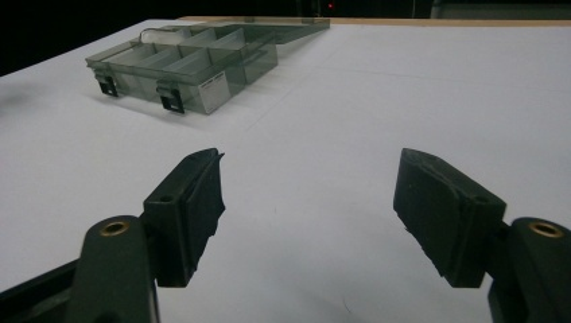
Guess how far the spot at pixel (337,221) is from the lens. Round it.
7 inches
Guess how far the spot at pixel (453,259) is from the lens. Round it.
3 inches
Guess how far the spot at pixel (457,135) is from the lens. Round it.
8 inches
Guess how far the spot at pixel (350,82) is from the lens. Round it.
11 inches
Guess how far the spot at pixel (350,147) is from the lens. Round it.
8 inches
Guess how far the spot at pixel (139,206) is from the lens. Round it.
8 inches
